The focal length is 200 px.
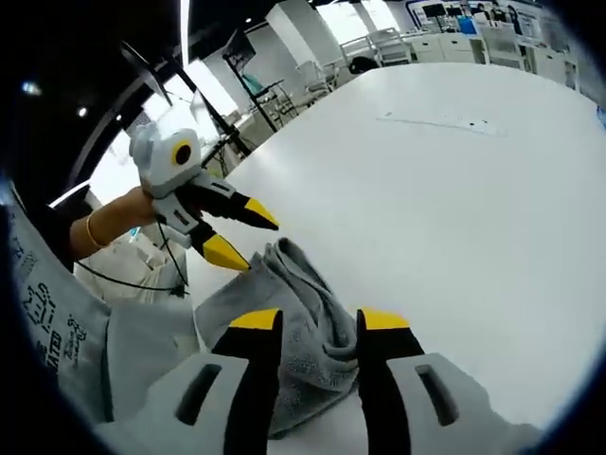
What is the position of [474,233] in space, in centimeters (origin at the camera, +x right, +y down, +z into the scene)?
(16.7, 1.3, 15.8)

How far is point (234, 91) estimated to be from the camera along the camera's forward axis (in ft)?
11.987

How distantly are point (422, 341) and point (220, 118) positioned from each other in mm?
1045

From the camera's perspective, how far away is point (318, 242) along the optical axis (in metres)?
0.264

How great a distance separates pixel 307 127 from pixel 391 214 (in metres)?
0.489

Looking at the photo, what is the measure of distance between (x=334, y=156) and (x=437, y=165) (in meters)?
0.207

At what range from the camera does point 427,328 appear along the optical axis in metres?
0.135

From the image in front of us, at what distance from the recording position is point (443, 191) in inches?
8.23

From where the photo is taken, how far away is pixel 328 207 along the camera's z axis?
299 mm

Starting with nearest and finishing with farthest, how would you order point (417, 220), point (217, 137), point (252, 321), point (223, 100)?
point (252, 321), point (417, 220), point (217, 137), point (223, 100)

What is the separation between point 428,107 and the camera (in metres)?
0.344

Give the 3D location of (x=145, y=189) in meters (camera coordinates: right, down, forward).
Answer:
(-0.202, -0.039, 0.176)

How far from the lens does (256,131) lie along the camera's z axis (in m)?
2.140

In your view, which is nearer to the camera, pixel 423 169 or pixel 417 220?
pixel 417 220

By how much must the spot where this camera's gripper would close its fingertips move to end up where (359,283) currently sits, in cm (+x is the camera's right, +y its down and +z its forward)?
(3.6, 0.9, 7.0)

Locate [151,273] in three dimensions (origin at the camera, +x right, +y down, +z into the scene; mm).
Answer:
(-1013, 328, 928)

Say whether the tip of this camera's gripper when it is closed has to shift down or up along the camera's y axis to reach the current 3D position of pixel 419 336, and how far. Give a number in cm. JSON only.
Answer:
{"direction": "down", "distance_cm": 4.4}

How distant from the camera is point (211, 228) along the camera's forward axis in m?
0.191

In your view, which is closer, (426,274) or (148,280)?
(426,274)

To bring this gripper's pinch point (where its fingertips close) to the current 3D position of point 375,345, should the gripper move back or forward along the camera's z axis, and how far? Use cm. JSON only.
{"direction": "back", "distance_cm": 5.9}

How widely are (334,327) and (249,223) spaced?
150mm

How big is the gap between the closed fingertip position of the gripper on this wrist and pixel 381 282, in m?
0.082

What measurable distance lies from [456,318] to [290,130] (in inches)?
28.27

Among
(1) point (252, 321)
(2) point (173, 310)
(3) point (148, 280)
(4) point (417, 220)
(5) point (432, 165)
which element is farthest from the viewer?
(3) point (148, 280)

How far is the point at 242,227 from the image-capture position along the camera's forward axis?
1.304 ft

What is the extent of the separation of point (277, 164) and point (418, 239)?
41.5cm

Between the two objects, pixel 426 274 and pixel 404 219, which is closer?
pixel 426 274
